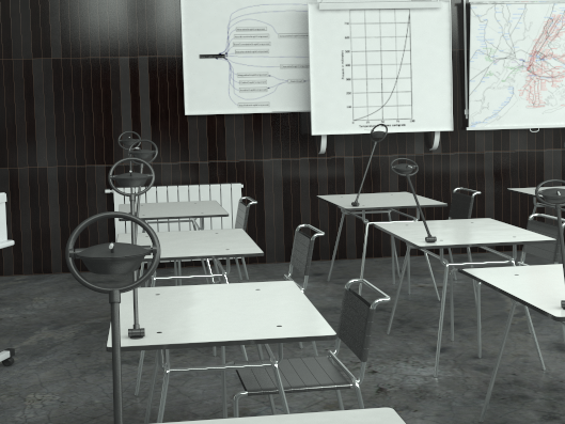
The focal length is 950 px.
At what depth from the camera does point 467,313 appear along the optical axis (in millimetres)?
6048

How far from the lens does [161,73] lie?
7.67 meters

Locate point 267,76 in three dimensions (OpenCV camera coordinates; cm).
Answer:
(-12, -112, 777)

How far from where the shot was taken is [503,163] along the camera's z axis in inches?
323

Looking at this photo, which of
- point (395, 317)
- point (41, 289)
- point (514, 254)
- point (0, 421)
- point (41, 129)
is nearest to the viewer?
point (0, 421)

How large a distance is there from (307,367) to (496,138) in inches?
203

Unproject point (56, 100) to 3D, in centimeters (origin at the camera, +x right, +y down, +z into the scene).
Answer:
(-183, -90, 756)

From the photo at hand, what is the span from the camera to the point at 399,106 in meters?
7.78

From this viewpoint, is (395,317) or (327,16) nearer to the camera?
(395,317)

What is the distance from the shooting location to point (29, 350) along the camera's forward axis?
5363mm

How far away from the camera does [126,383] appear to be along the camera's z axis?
471cm

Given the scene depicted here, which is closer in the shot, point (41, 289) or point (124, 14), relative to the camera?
point (41, 289)

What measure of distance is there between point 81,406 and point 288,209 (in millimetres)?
3830

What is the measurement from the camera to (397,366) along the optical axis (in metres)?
4.91

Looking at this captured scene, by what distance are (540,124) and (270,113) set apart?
233cm

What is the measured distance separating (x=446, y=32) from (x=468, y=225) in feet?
9.75

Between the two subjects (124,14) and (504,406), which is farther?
(124,14)

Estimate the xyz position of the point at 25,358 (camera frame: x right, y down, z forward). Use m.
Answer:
(-1.41, 0.80, 5.21)

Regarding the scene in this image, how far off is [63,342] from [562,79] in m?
4.86

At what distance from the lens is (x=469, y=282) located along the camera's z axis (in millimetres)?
7026

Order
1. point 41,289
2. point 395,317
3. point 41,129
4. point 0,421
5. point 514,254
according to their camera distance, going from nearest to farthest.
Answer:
point 0,421 → point 514,254 → point 395,317 → point 41,289 → point 41,129

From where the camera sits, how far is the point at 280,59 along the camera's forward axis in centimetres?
777

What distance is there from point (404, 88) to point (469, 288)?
73.4 inches
